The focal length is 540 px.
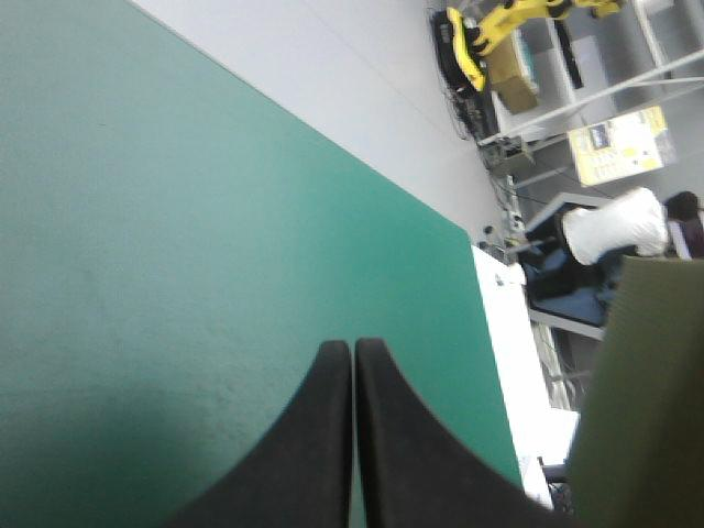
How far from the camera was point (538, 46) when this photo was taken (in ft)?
6.252

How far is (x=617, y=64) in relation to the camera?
6.337 ft

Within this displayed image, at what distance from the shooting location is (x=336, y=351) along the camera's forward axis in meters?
0.110

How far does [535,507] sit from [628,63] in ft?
7.132

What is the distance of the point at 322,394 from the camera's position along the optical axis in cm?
9.1

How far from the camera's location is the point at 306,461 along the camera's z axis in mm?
73

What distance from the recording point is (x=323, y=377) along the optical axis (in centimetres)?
9.7

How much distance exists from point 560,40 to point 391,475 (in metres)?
2.053

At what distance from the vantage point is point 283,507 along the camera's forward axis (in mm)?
61

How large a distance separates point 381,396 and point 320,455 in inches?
0.76

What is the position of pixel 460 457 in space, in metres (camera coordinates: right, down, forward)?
(0.015, 0.029, 0.073)

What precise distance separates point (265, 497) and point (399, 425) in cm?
2.5

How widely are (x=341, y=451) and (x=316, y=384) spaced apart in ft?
0.057

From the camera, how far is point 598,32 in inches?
77.75

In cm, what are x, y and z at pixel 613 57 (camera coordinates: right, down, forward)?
(93.8, -63.5, 194.2)

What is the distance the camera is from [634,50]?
189.9 cm

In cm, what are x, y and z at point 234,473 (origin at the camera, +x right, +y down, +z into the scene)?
(-1.4, 3.0, 7.0)
